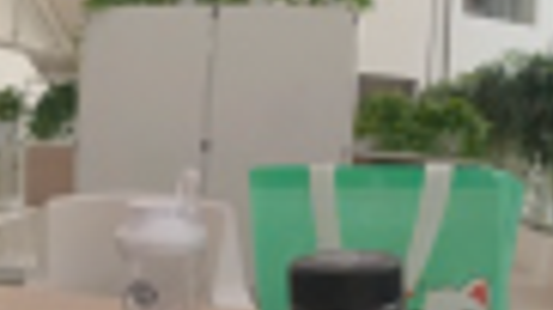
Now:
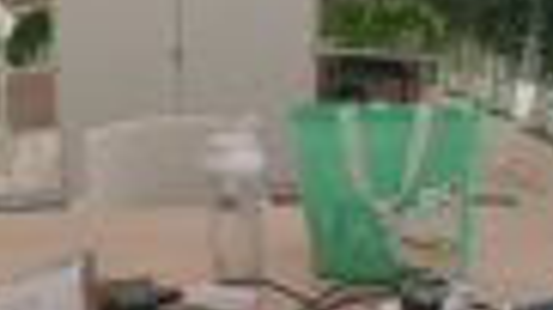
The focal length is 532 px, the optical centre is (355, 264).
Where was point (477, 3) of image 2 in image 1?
[523, 108]
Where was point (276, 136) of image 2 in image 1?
hidden
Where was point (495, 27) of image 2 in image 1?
[541, 136]
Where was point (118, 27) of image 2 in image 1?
[144, 109]
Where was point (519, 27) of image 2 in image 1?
out of view
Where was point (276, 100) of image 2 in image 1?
hidden
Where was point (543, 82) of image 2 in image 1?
out of view
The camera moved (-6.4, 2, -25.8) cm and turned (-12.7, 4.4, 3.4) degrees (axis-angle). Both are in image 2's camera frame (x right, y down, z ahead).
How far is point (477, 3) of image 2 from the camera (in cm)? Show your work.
Same point in image 1: (523, 108)
Lens distortion: too large to triangulate
Estimated depth ≈ 405.5 cm
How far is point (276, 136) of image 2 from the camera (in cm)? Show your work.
Same point in image 1: hidden, so can't triangulate
Estimated depth ≈ 295.9 cm
